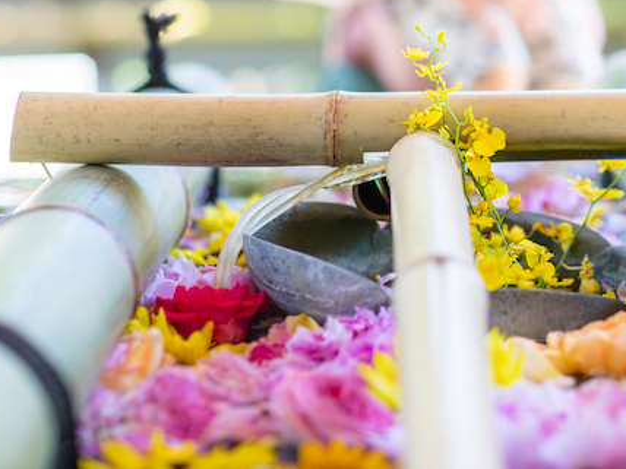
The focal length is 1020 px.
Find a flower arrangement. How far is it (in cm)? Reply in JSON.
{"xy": [490, 190], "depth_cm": 64.3}
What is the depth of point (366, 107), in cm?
69.1
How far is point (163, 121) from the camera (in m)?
0.68
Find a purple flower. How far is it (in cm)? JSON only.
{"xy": [334, 409], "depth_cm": 52.0}
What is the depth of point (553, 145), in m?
0.68
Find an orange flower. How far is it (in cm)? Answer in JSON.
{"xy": [607, 345], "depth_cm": 57.3}
